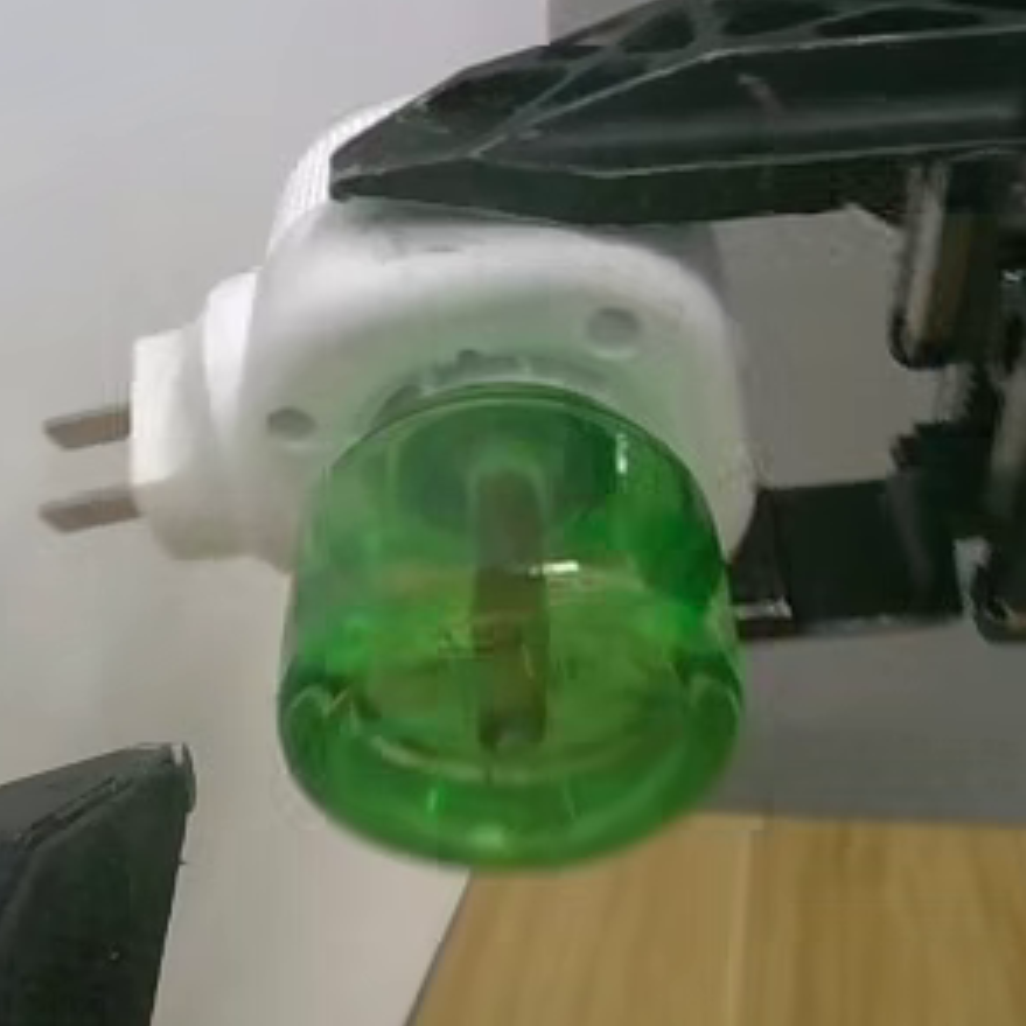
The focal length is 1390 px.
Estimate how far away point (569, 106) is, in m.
0.121
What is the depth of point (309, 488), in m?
0.132
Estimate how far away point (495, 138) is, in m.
0.121
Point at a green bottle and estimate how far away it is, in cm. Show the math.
Pixel: (516, 681)
Edges: (511, 386), (511, 866)
Apparent size = 866 - 386 = 480 px
Actual size ≈ 4.2 cm
Depth = focal length × actual size / apparent size = 1390 × 4.2 / 480 = 12.2 cm
